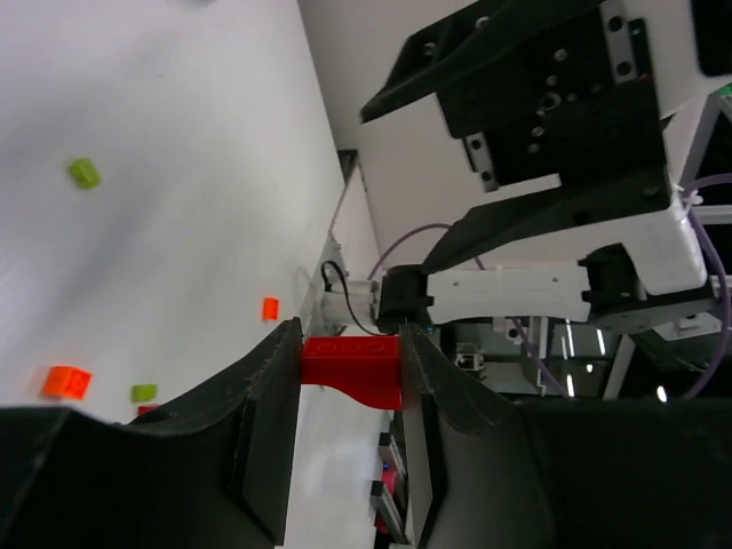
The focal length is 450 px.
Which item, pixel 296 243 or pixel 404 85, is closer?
pixel 404 85

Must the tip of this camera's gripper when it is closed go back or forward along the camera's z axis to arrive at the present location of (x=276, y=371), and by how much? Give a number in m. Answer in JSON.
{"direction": "back", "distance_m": 0.047}

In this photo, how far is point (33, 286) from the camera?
9.52 inches

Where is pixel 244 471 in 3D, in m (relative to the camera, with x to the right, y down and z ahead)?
(-0.022, 0.034, 0.077)

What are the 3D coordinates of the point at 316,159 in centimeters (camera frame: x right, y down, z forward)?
(-7.9, -16.9, 65.7)

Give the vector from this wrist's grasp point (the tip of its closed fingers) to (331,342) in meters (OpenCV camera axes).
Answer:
(-0.006, 0.004, 0.001)

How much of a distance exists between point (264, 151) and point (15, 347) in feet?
1.078

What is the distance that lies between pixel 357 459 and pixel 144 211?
0.650m

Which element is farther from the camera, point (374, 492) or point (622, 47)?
point (374, 492)

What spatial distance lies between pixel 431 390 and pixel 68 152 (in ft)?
0.908

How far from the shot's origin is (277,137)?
0.534m

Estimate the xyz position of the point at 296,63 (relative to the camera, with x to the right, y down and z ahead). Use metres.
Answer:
(-0.097, -0.280, 0.590)

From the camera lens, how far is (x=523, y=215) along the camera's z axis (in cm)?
22.2

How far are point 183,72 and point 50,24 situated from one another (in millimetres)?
118

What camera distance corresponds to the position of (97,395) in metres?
0.281

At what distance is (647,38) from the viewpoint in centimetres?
20.0

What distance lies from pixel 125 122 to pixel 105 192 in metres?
0.053

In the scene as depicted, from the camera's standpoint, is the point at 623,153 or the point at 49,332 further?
the point at 49,332

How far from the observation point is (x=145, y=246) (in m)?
0.323

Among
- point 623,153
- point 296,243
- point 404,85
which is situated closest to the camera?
point 404,85

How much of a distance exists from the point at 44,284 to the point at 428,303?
418mm

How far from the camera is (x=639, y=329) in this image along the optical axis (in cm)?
51.4

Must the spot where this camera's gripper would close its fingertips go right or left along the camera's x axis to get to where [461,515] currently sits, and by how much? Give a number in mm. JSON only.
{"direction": "right", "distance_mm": 19}

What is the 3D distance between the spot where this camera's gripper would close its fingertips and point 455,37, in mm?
158

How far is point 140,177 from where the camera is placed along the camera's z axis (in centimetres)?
31.8

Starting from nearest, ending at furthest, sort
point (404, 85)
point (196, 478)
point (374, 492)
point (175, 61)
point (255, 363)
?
1. point (196, 478)
2. point (255, 363)
3. point (404, 85)
4. point (175, 61)
5. point (374, 492)

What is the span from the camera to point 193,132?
1.238 ft
